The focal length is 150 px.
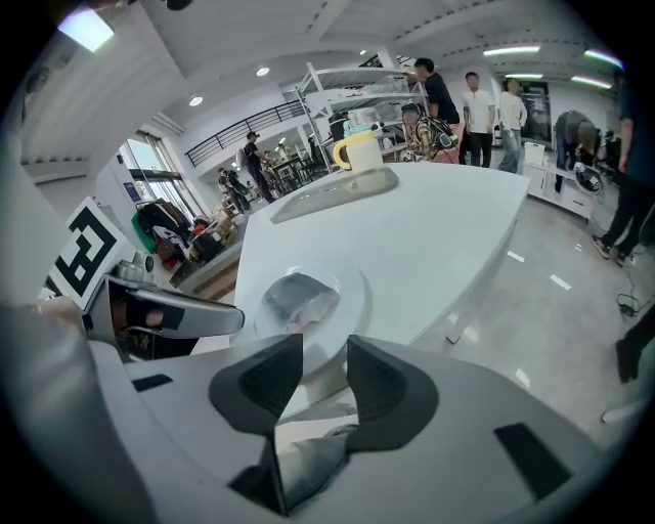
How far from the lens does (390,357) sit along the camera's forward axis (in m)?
0.069

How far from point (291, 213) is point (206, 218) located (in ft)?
9.778

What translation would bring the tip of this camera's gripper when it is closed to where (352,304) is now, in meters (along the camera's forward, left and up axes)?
(0.017, -0.027, 0.017)

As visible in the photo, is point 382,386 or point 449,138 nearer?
point 382,386

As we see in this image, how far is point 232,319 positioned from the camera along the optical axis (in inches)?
5.12

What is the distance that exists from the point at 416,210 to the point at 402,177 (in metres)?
0.193

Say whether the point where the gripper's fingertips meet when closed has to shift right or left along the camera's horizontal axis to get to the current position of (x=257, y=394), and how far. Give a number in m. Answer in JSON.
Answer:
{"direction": "left", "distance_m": 0.025}

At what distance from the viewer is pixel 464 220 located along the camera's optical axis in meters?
0.157

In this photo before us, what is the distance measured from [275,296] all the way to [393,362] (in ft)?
0.346

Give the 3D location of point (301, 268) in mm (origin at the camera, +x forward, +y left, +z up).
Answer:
(171, 30, -9)

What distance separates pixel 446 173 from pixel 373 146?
10.68 inches

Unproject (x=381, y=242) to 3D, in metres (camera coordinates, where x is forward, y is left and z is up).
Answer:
(0.185, -0.066, 0.023)

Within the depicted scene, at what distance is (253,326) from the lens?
0.137m

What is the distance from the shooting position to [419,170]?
13.70 inches

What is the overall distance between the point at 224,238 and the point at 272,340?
291.0cm

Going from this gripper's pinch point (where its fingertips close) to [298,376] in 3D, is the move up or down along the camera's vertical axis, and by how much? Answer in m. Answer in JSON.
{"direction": "down", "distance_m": 0.025}

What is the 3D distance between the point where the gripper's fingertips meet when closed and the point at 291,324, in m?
0.026

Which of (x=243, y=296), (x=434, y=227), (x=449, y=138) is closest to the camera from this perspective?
(x=434, y=227)

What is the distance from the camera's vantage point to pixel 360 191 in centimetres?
33.3

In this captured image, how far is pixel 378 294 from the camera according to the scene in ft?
0.429

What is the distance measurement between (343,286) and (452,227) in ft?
0.495

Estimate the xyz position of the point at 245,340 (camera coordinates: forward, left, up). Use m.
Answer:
(0.131, 0.081, -0.078)

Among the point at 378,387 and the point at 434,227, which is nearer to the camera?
the point at 378,387

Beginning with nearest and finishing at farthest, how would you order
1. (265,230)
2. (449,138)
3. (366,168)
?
(265,230), (366,168), (449,138)

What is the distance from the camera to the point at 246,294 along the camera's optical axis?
7.55 inches

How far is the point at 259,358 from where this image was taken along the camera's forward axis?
6.2 centimetres

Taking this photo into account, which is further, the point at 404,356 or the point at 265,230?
the point at 265,230
